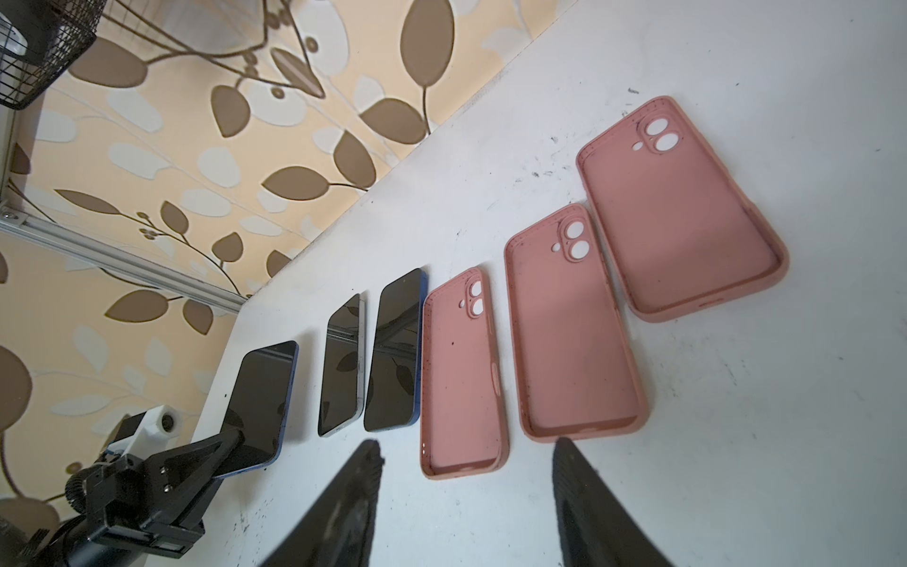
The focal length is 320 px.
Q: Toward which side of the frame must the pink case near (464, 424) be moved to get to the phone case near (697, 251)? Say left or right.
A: Right
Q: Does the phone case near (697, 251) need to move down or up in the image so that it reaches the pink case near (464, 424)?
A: Down
